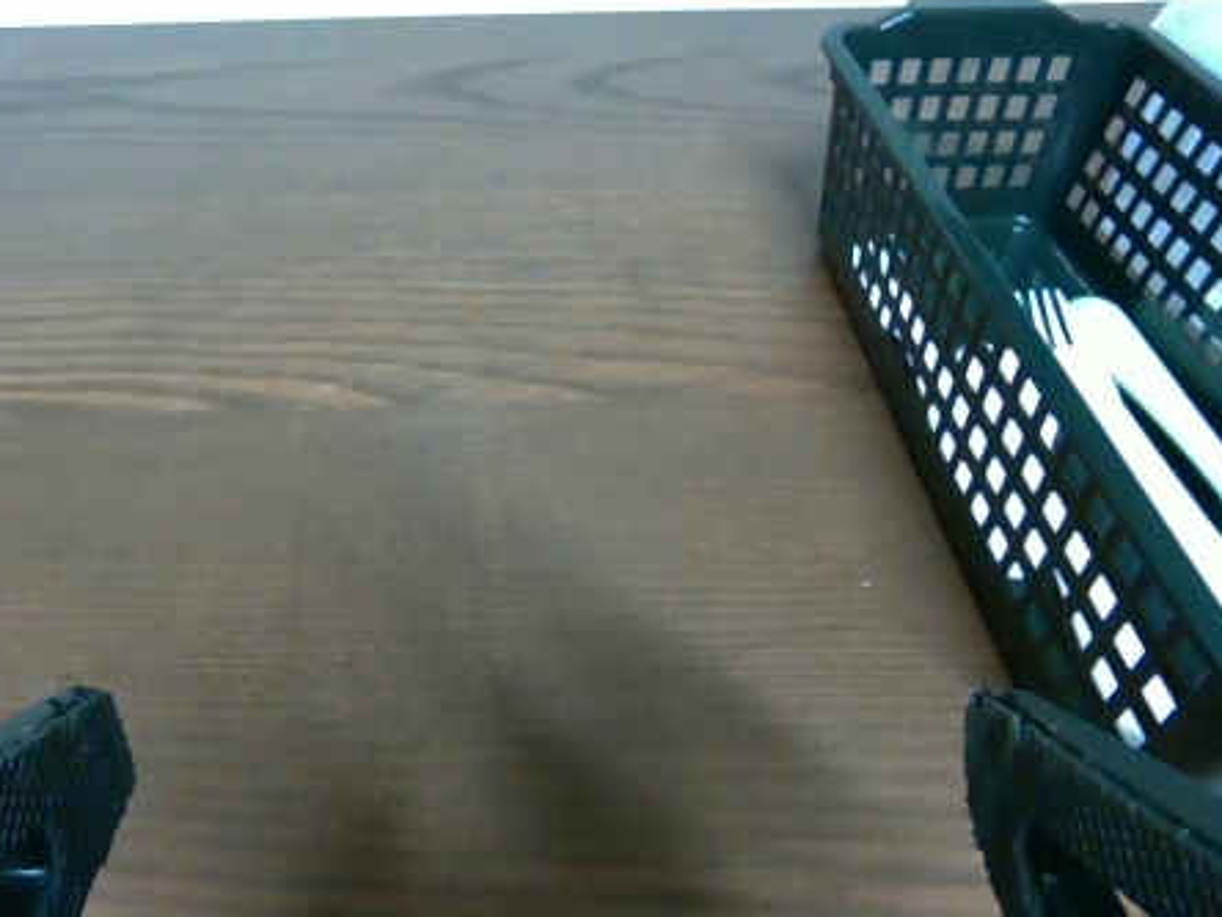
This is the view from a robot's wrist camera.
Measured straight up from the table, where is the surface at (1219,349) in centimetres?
2.5 cm.
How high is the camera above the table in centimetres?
22.5 cm.
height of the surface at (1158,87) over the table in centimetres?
7.5 cm.
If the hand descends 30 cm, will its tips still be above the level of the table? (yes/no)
No.
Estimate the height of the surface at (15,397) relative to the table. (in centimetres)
0.0 cm.
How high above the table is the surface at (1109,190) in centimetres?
3.5 cm.
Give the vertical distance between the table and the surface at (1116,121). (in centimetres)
5.6 cm.
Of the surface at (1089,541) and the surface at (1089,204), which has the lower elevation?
The surface at (1089,204).
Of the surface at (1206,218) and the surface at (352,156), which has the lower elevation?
The surface at (352,156).
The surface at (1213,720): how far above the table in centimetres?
6.3 cm.
